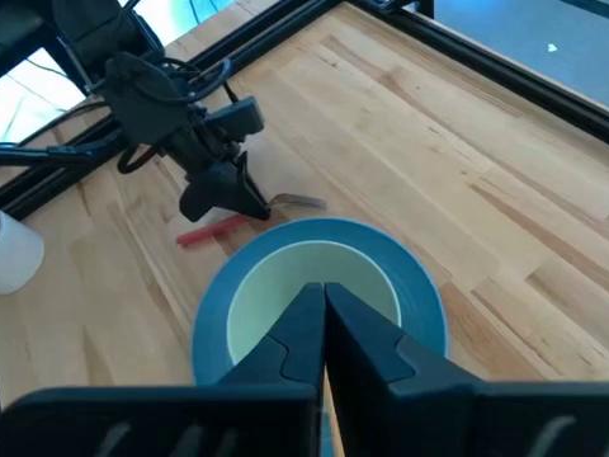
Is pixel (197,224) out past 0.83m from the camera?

no

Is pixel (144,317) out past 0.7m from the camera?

no

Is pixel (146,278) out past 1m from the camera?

no

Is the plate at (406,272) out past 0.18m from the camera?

yes

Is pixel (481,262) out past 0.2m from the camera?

yes

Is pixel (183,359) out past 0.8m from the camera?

no

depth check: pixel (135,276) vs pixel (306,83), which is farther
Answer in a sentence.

Pixel (306,83) lies farther out.

